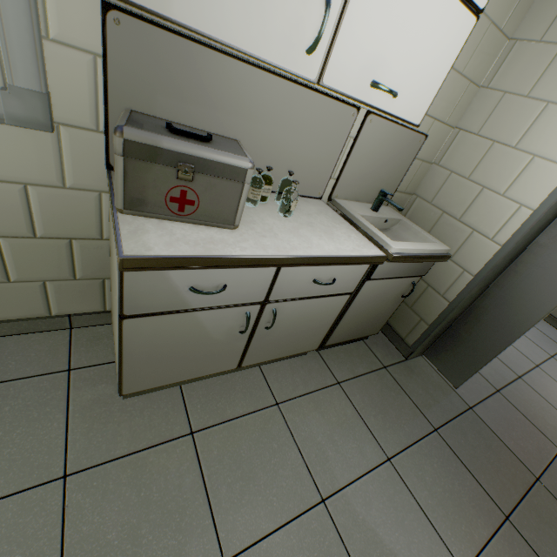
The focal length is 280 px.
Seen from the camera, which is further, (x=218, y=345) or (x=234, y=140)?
(x=218, y=345)

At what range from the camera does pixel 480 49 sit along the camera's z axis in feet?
5.37

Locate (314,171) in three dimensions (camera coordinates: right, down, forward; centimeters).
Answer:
(22, -64, 167)

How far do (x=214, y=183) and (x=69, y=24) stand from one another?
66 cm

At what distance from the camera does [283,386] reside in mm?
1752

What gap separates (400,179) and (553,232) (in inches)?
38.5

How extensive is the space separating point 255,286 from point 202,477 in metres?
0.89

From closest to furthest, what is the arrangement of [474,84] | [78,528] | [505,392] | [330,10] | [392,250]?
[330,10], [78,528], [392,250], [474,84], [505,392]

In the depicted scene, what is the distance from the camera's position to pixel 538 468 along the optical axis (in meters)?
1.89

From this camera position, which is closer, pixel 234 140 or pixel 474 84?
pixel 234 140

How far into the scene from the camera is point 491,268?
5.94 feet

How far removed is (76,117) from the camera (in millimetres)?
1038

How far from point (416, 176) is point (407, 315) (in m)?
1.11

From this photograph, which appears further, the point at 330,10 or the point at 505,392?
the point at 505,392

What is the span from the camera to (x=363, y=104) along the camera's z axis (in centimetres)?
106

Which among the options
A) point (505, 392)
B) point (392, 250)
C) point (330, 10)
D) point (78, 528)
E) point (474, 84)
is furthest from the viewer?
point (505, 392)

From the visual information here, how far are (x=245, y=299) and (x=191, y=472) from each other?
81 centimetres

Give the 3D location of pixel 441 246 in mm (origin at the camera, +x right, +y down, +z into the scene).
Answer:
(1032, -201, 1762)

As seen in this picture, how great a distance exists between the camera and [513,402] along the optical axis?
2.36m

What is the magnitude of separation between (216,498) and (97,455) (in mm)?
540

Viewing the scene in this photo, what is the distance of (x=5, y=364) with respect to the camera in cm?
135

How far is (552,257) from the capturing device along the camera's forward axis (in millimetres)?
1740

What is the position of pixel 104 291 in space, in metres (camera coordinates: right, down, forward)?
(-0.97, 0.07, 1.56)
